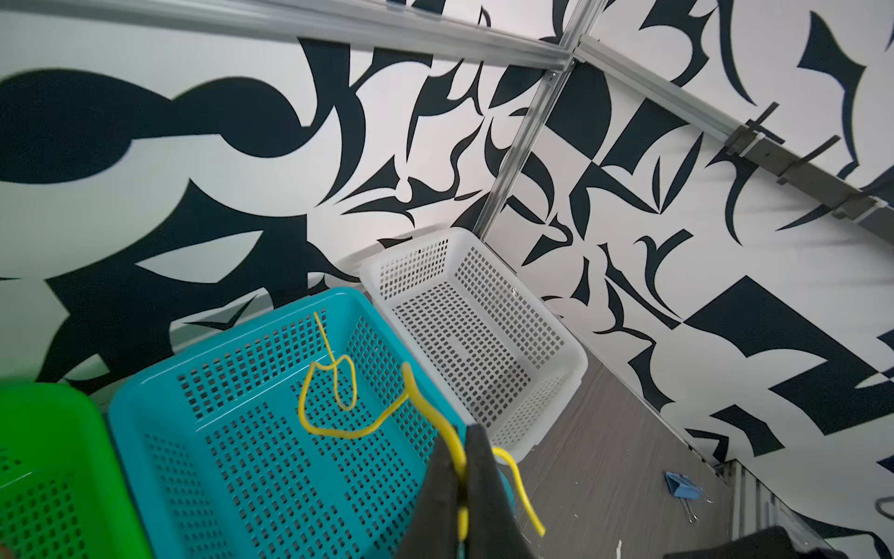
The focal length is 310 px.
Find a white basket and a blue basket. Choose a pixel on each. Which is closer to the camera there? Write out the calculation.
White basket: at (504, 362), depth ≈ 59.6 cm
Blue basket: at (247, 487), depth ≈ 35.0 cm
Depths: 35.0 < 59.6
Closer to the camera: blue basket
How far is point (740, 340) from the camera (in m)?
0.573
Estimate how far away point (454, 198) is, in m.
0.687
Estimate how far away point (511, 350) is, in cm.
61.5
